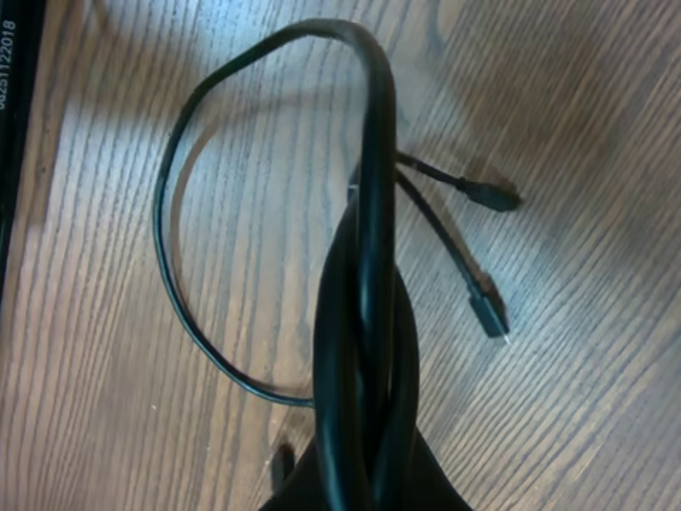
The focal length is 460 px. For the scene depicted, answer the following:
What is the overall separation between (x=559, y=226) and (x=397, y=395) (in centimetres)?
17.1

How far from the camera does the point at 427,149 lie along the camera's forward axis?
222 millimetres

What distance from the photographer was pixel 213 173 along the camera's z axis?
25.6 centimetres

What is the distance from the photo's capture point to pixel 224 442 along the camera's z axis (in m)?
0.304

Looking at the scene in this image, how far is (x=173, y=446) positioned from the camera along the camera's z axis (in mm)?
316

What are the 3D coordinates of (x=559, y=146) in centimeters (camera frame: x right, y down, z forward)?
(10.1, -5.0, 20.5)

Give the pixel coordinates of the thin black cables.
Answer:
[368, 286]

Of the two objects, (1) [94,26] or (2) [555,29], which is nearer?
(2) [555,29]

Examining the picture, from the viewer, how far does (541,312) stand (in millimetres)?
226

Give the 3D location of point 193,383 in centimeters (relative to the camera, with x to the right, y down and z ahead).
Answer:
(-9.2, 8.1, 29.8)

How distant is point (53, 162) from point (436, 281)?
0.766ft

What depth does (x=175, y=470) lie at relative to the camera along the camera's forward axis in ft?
1.057

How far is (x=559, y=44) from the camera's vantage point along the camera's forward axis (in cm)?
19.5

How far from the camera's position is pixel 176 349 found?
0.966ft

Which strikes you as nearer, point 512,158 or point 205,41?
point 512,158

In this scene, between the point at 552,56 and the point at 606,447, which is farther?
the point at 606,447

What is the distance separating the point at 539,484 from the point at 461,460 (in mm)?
45

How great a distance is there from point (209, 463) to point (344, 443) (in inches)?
11.18
